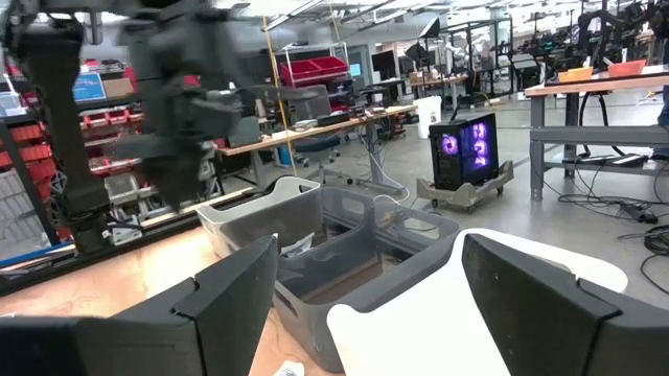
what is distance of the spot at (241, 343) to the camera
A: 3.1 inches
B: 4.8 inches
A
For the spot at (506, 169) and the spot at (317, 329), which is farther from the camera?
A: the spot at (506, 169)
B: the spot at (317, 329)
A
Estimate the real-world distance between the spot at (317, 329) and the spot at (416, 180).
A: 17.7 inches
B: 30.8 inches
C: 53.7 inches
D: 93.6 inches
D
